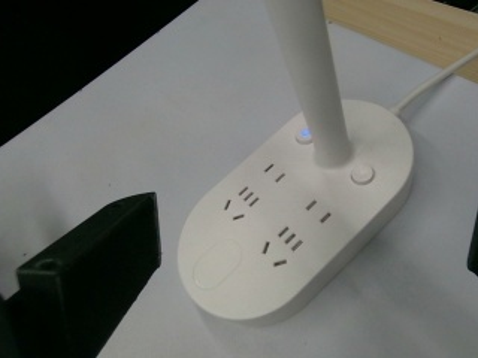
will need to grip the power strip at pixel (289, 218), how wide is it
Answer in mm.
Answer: 98 millimetres
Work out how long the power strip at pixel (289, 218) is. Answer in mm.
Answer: 175 millimetres
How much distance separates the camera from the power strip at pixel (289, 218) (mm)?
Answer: 203 millimetres
